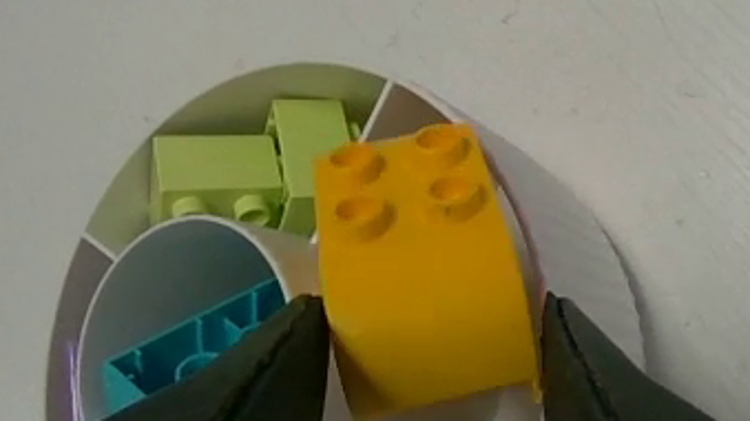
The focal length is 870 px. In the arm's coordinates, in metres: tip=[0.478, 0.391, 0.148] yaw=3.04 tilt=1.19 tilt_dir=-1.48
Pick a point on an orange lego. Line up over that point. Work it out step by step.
Orange lego: pixel (421, 275)
Going straight down, the gripper lands at: (432, 318)
Gap right in the image ≈ 0.003 m
Gap up in the image ≈ 0.005 m
Image right, in the arm's axes = (cos(yaw), sin(yaw)) = (cos(3.04), sin(3.04)) = (-0.995, 0.101)
Image up, in the arm's axes = (-sin(yaw), cos(yaw)) = (-0.101, -0.995)
Move = gap right · image right + gap up · image up = 0.003 · (-0.995, 0.101) + 0.005 · (-0.101, -0.995) = (-0.003, -0.005) m
Target = tip + move = (0.478, 0.391) + (-0.003, -0.005) = (0.475, 0.386) m
Distance to move = √((-0.003)² + (-0.005)²) = 0.006 m
Lined up to begin with (within 0.02 m)? 0.006 < 0.02, so yes
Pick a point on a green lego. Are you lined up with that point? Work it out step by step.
Green lego: pixel (226, 176)
Going straight down, the gripper lands at: (432, 318)
Gap right in the image ≈ -0.082 m
Gap up in the image ≈ 0.047 m
Image right, in the arm's axes = (cos(yaw), sin(yaw)) = (cos(3.04), sin(3.04)) = (-0.995, 0.101)
Image up, in the arm's axes = (-sin(yaw), cos(yaw)) = (-0.101, -0.995)
Move = gap right · image right + gap up · image up = -0.082 · (-0.995, 0.101) + 0.047 · (-0.101, -0.995) = (0.077, -0.055) m
Target = tip + move = (0.478, 0.391) + (0.077, -0.055) = (0.555, 0.336) m
Distance to move = √(0.077² + (-0.055)²) = 0.095 m
Lined up (within 0.02 m)? 0.095 ≥ 0.02, so no
